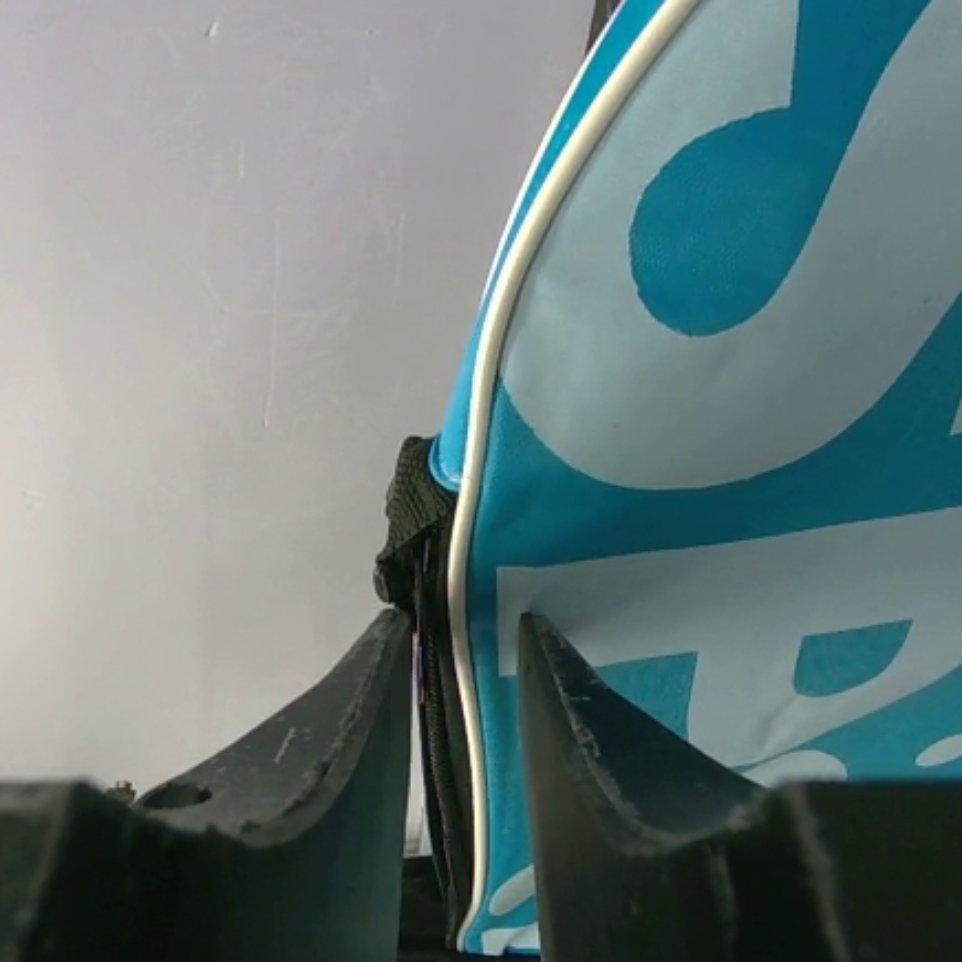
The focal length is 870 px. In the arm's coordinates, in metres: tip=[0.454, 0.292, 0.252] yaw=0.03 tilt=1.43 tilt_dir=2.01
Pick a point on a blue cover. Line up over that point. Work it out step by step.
Blue cover: pixel (808, 418)
Going straight down, the gripper lands at: (810, 643)
Offset right in the picture: about 0.049 m
Offset up in the picture: about 0.025 m
Picture right, in the arm's axes = (cos(yaw), sin(yaw)) = (cos(0.03), sin(0.03)) = (1.000, 0.030)
Picture up, in the arm's axes = (-sin(yaw), cos(yaw)) = (-0.030, 1.000)
Move = offset right * picture right + offset up * picture up = 0.049 * (1.000, 0.030) + 0.025 * (-0.030, 1.000) = (0.048, 0.026) m
Goal = tip + move = (0.454, 0.292) + (0.048, 0.026) = (0.502, 0.318) m
Length of the move = sqrt(0.048^2 + 0.026^2) = 0.055 m
Lined up already (within 0.02 m)? 0.055 >= 0.02, so no
